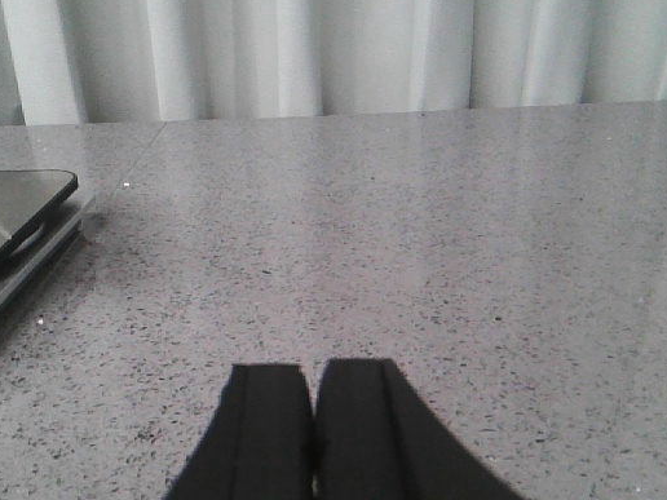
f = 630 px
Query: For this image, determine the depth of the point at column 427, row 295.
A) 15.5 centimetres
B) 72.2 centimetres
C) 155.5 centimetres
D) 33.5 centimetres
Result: D
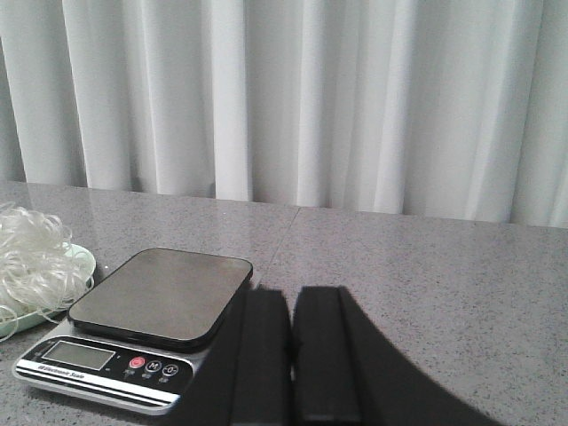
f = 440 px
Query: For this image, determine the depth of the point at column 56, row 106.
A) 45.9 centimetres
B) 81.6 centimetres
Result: B
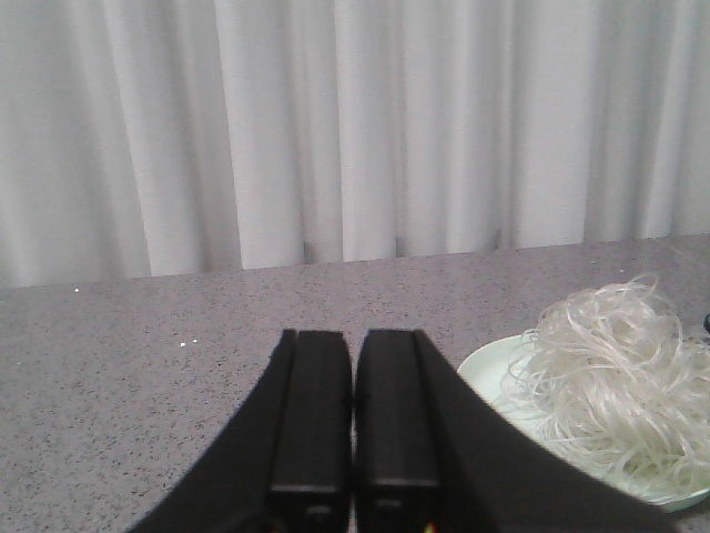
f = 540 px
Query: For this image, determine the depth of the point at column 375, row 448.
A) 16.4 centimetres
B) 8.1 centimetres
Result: B
